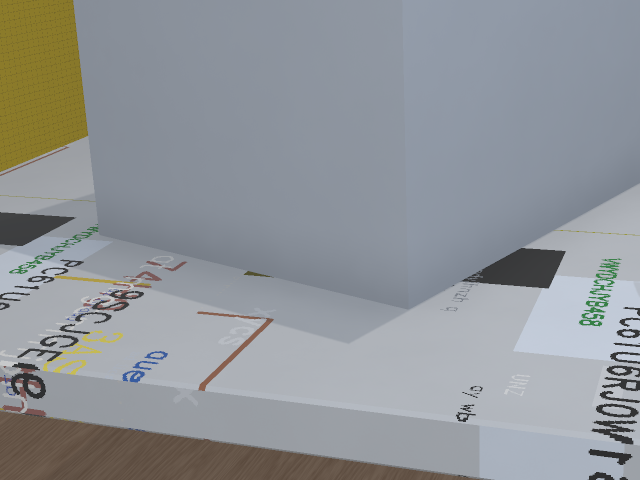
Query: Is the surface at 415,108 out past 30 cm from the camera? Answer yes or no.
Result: yes
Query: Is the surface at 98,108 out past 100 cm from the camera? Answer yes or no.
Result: no
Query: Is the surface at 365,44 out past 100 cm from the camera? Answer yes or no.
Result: no
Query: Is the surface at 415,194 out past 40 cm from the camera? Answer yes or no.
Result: yes
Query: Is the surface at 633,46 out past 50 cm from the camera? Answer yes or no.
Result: yes
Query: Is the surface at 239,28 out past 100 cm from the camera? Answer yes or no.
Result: no
